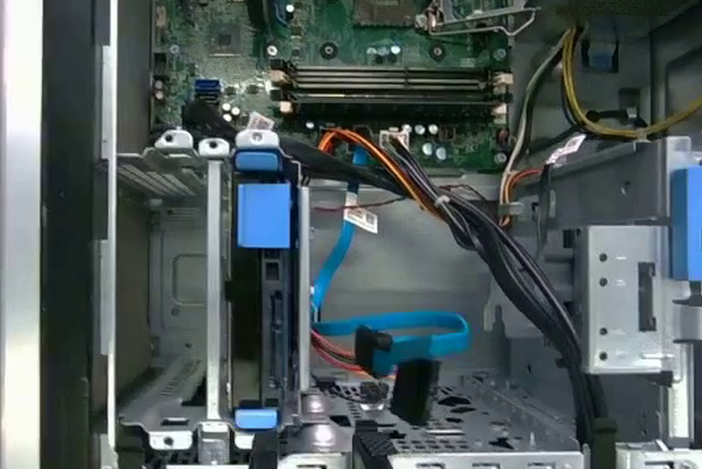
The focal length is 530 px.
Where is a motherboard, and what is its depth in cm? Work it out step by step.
Pixel: (306, 33)
Endpoints: (155, 51), (510, 51)
Size in the image = 510 - 155 = 355 px
Actual size ≈ 24.5 cm
Distance = focal length · actual size / size in the image = 530 · 24.5 / 355 = 36.6 cm
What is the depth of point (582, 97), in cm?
37.1
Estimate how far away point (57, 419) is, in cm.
19.8
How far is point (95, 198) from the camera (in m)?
0.20
